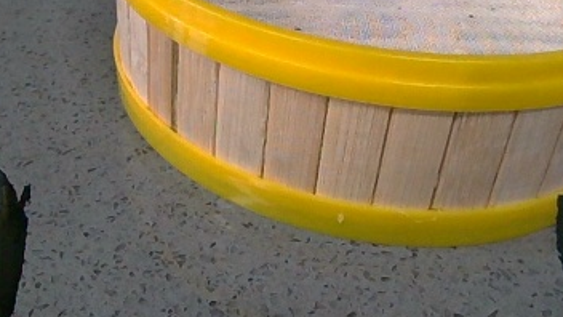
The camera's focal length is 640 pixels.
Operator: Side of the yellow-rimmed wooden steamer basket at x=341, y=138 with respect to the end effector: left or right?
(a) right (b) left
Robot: (a)
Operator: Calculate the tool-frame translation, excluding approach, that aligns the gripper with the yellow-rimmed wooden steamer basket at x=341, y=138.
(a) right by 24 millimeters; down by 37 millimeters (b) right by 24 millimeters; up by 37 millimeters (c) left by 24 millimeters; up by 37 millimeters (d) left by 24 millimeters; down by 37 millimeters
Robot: (a)
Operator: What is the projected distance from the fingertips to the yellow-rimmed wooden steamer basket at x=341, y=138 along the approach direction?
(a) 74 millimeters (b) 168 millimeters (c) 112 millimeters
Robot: (a)
